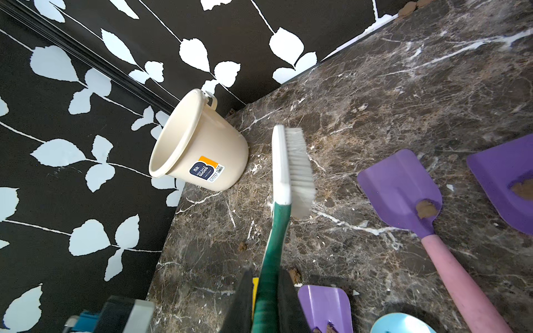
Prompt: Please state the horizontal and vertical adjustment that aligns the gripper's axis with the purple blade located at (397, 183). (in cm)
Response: 17.3 cm to the right, then 3.4 cm down.

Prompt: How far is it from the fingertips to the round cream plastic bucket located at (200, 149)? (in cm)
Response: 33.9 cm.

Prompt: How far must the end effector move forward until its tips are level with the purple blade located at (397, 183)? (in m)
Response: 0.151 m.

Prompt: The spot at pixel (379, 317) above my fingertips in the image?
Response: No.

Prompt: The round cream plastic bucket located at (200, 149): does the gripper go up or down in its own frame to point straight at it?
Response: Down.

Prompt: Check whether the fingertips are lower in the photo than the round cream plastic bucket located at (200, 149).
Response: Yes.

